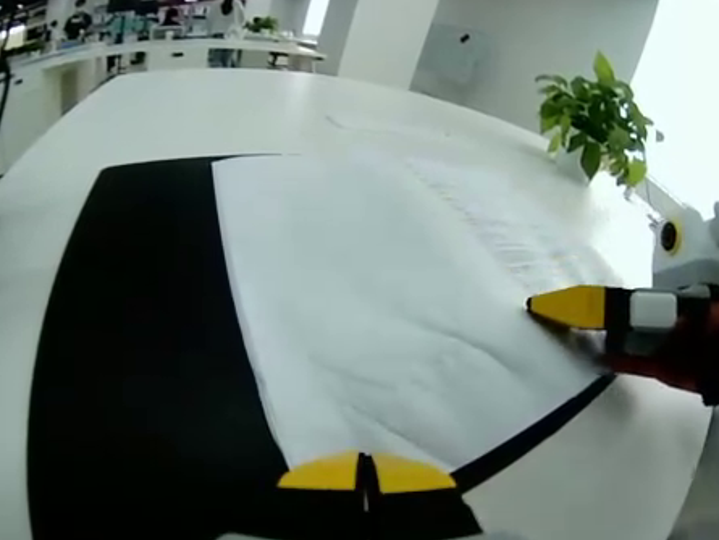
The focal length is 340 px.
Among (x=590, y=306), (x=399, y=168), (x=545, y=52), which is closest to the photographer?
(x=590, y=306)

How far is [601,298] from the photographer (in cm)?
16.6

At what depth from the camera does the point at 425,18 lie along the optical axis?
2.336 metres

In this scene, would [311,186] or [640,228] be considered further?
[640,228]

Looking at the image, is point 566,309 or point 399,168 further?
point 399,168

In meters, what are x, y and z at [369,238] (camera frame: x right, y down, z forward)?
(0.007, -0.022, 0.233)

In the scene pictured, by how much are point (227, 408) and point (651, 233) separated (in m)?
1.058

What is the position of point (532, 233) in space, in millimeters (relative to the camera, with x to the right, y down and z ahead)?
(175, -40, 315)

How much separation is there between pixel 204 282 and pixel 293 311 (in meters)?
0.052

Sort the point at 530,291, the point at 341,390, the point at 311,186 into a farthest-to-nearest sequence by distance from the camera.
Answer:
the point at 311,186, the point at 530,291, the point at 341,390

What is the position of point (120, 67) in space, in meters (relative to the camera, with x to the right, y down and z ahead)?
(-3.769, -3.333, 3.688)

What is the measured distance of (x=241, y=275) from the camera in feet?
0.587

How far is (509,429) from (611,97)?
0.972 meters

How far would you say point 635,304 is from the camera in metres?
0.152

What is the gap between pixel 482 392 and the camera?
0.152 m

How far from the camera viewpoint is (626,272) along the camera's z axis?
360 millimetres

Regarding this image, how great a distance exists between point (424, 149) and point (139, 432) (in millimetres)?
473

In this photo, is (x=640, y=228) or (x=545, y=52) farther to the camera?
(x=545, y=52)

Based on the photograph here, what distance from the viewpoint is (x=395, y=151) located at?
0.425 m

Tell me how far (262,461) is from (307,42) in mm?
5551

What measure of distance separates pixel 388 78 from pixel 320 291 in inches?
118.73

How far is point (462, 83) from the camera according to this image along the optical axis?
2825mm

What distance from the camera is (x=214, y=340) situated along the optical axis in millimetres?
143
